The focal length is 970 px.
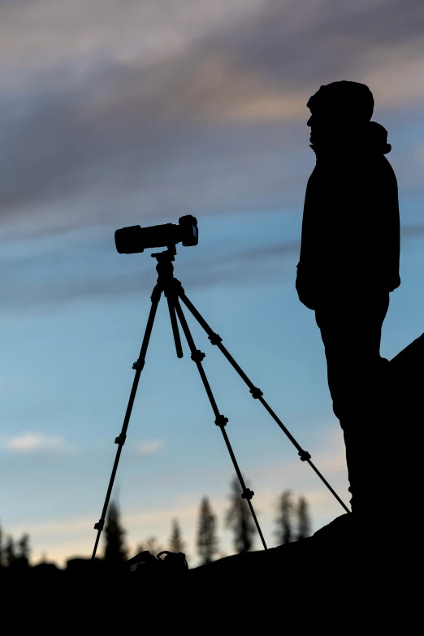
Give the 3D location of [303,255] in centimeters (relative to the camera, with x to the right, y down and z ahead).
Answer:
(101, -69, 1070)

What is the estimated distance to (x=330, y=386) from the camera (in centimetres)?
1073

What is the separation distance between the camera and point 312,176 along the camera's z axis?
420 inches

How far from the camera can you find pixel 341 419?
10648 millimetres

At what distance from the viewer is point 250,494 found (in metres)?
10.6

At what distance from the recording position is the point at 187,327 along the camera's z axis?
10.7m

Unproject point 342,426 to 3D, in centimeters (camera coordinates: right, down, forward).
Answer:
(143, 119, 1066)

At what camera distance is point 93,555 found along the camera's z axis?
990 centimetres

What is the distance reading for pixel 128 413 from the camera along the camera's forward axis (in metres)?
10.5

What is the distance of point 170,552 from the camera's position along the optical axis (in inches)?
371

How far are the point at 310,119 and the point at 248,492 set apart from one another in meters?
4.13

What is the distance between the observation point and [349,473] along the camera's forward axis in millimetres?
10578

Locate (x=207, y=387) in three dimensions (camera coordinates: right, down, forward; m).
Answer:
(-0.05, 0.75, 10.47)

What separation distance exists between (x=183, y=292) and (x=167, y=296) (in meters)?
0.18
